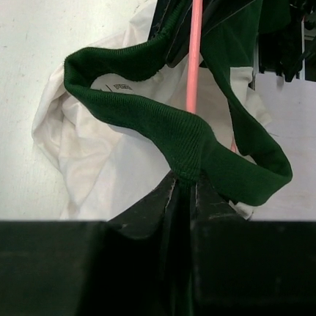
Straight-line range from the fingertips to the green ribbed collar located at (184, 158): 0.029 m.
